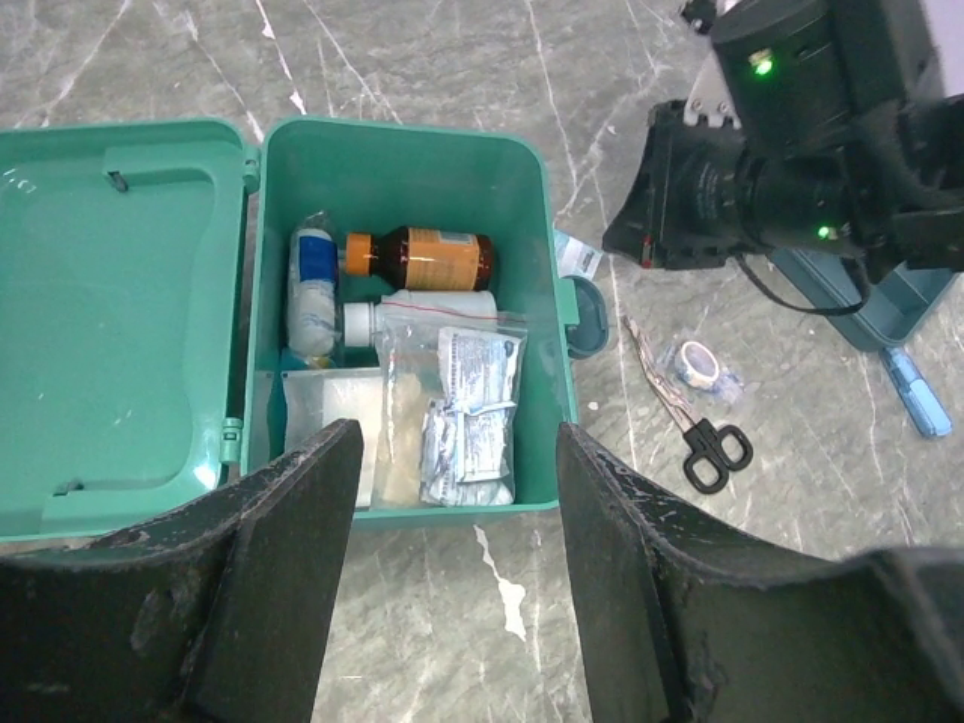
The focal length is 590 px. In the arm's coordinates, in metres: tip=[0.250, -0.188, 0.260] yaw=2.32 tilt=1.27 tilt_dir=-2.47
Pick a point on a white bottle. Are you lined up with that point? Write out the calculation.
White bottle: at (363, 320)
Spot straight below the gripper: (417, 511)
Offset right in the image ≈ -0.030 m
Offset up in the image ≈ 0.131 m
Image right, in the arm's axes = (cos(yaw), sin(yaw)) = (cos(2.32), sin(2.32)) = (-0.681, 0.732)
Image up, in the arm's axes = (-sin(yaw), cos(yaw)) = (-0.732, -0.681)
Move = offset right × image right + offset up × image up = -0.030 × (-0.681, 0.732) + 0.131 × (-0.732, -0.681) = (-0.075, -0.111) m
Target = tip + move = (0.250, -0.188) + (-0.075, -0.111) = (0.175, -0.299) m
Distance to move = √((-0.075)² + (-0.111)²) = 0.134 m
Lined up (within 0.02 m)? 0.134 ≥ 0.02, so no
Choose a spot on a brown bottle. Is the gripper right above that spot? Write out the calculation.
Brown bottle: at (424, 259)
Spot straight below the gripper: (417, 511)
Offset right in the image ≈ 0.006 m
Offset up in the image ≈ 0.176 m
Image right, in the arm's axes = (cos(yaw), sin(yaw)) = (cos(2.32), sin(2.32)) = (-0.681, 0.732)
Image up, in the arm's axes = (-sin(yaw), cos(yaw)) = (-0.732, -0.681)
Move = offset right × image right + offset up × image up = 0.006 × (-0.681, 0.732) + 0.176 × (-0.732, -0.681) = (-0.133, -0.115) m
Target = tip + move = (0.250, -0.188) + (-0.133, -0.115) = (0.117, -0.303) m
Distance to move = √((-0.133)² + (-0.115)²) = 0.176 m
Lined up (within 0.02 m)? 0.176 ≥ 0.02, so no
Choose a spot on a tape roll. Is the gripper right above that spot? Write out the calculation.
Tape roll: at (698, 368)
Spot straight below the gripper: (417, 511)
Offset right in the image ≈ 0.220 m
Offset up in the image ≈ 0.130 m
Image right, in the arm's axes = (cos(yaw), sin(yaw)) = (cos(2.32), sin(2.32)) = (-0.681, 0.732)
Image up, in the arm's axes = (-sin(yaw), cos(yaw)) = (-0.732, -0.681)
Move = offset right × image right + offset up × image up = 0.220 × (-0.681, 0.732) + 0.130 × (-0.732, -0.681) = (-0.245, 0.073) m
Target = tip + move = (0.250, -0.188) + (-0.245, 0.073) = (0.005, -0.115) m
Distance to move = √((-0.245)² + 0.073²) = 0.256 m
Lined up (within 0.02 m)? 0.256 ≥ 0.02, so no
